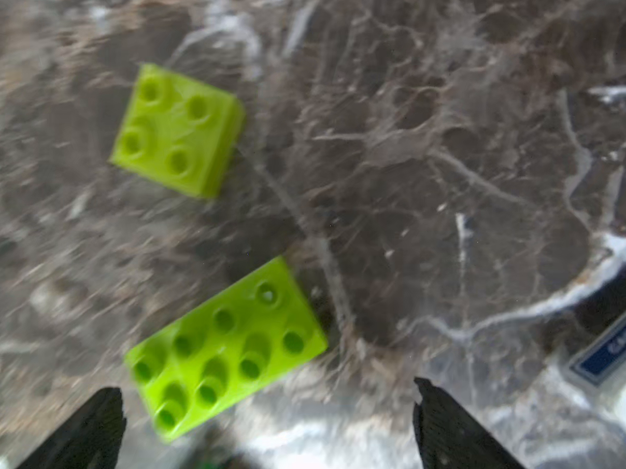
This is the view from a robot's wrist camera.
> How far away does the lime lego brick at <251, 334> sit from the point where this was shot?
about 11.2 cm
